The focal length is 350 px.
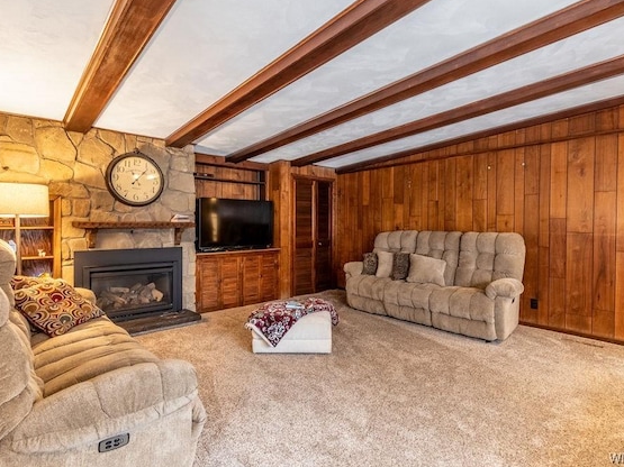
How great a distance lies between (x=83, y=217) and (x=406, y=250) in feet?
13.0

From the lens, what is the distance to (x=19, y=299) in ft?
7.79

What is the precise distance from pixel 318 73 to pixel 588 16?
1.61 metres

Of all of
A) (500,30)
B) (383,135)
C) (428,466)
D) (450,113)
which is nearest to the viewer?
(428,466)

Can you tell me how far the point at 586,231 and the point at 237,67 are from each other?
149 inches

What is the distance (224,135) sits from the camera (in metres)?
4.10

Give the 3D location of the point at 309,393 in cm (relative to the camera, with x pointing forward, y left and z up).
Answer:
(241, 2, -111)

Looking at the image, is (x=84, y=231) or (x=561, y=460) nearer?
(x=561, y=460)

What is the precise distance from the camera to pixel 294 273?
18.8ft

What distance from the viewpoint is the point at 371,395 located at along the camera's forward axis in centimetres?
238

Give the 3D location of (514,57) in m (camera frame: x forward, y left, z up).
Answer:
(2.26, -1.34, 1.16)

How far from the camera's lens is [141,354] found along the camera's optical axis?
71.0 inches

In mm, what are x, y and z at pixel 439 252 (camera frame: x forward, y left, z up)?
(4457, -1644, -239)

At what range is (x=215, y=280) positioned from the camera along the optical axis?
480 cm

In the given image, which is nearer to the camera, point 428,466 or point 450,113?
point 428,466

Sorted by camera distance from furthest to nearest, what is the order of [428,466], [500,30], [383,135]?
[383,135] → [500,30] → [428,466]

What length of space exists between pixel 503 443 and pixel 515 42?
2317 mm

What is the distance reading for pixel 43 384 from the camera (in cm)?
146

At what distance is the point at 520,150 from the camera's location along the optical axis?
405cm

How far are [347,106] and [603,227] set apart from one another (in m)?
2.88

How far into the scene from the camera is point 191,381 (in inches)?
57.1

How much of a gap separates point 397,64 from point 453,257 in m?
2.64
